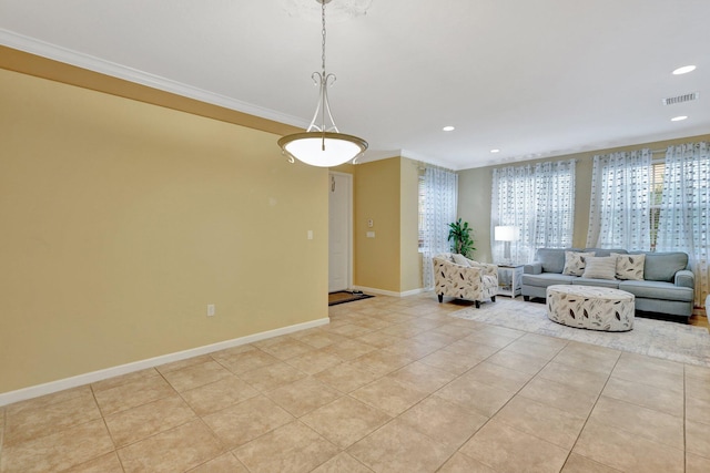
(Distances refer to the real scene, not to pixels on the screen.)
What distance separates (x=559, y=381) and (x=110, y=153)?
4.27 meters

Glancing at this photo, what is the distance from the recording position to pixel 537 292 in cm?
559

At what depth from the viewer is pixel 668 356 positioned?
321 cm

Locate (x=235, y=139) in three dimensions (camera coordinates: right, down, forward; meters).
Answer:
(-1.31, -1.07, 3.57)

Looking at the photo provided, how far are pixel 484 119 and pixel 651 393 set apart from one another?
133 inches

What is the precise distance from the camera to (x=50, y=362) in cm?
255

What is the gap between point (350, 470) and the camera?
5.53 feet

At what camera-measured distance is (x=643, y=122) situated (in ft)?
14.6

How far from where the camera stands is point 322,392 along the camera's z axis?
252 cm

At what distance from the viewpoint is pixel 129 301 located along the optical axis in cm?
290

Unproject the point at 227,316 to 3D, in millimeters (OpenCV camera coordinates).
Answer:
(-1375, 864, 3516)

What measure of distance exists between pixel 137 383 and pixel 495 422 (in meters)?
2.77

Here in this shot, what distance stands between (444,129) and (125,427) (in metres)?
4.77

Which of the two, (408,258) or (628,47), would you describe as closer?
(628,47)

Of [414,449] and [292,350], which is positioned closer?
[414,449]

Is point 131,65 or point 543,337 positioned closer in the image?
point 131,65

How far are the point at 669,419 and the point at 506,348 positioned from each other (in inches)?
55.0

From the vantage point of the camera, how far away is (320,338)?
150 inches

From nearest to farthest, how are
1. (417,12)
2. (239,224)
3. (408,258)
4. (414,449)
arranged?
1. (414,449)
2. (417,12)
3. (239,224)
4. (408,258)

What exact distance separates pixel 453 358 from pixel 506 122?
3241mm

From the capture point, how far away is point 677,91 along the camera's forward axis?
3.46 metres

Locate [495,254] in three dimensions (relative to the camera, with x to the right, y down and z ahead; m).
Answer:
(2.98, 0.38, 6.90)

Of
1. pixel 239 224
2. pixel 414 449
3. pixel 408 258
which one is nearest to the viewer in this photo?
pixel 414 449
